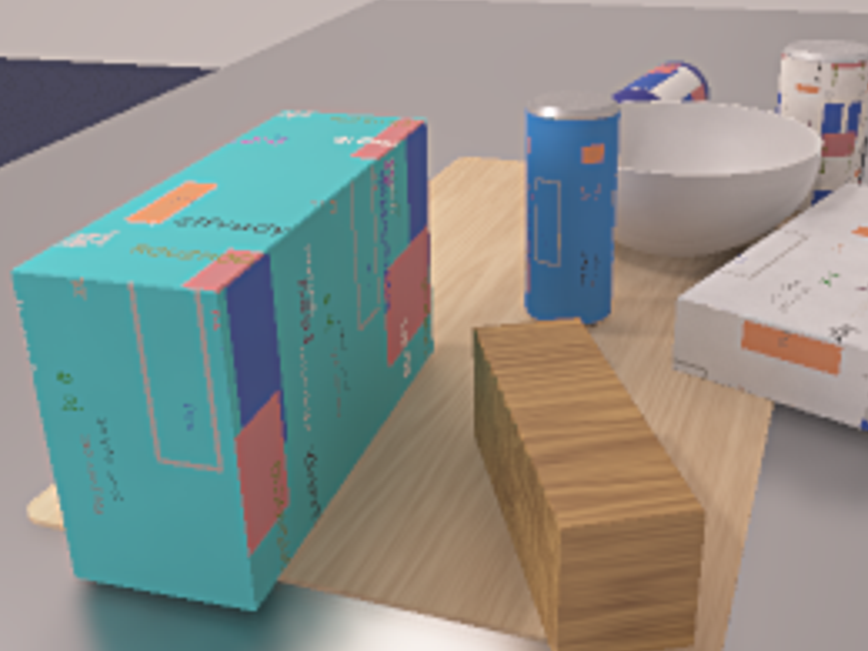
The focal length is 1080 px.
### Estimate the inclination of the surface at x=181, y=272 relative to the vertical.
88 deg.

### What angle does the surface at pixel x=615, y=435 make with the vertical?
90 deg.

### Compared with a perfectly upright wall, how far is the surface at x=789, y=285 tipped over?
90 deg.

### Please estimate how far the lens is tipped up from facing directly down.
64 deg.

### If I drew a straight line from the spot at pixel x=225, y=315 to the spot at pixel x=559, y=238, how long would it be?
286 mm.

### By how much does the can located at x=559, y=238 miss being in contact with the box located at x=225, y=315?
69 mm.

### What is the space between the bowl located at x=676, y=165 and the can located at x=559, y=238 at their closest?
40 mm.

